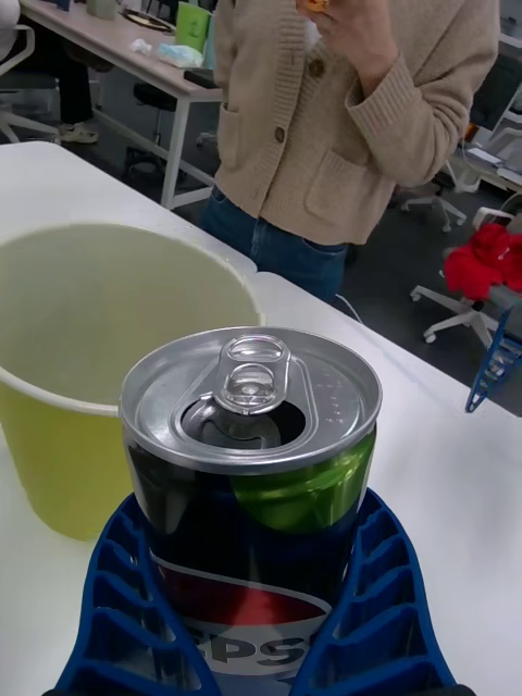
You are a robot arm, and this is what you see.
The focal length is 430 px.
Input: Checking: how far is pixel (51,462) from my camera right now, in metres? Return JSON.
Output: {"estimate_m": 0.285}
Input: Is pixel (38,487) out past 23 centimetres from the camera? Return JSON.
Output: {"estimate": true}
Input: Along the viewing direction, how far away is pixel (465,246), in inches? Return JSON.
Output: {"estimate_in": 86.9}
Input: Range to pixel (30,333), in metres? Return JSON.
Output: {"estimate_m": 0.361}
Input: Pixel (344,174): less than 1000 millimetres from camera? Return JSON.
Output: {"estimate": true}
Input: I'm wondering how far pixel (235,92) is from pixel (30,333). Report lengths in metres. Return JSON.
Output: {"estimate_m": 0.590}
